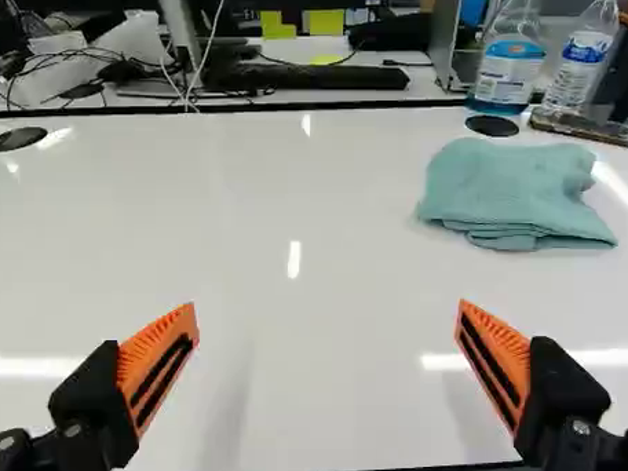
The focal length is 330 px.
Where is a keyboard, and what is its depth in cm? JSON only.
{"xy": [249, 76], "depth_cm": 69.4}
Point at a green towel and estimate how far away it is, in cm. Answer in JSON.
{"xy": [513, 199], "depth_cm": 35.5}
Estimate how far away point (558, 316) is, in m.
0.285
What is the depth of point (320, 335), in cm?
27.1
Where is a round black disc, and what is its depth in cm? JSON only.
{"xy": [17, 138], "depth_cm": 55.5}
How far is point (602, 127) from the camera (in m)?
0.552
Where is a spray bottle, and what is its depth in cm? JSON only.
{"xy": [513, 58], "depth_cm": 55.6}
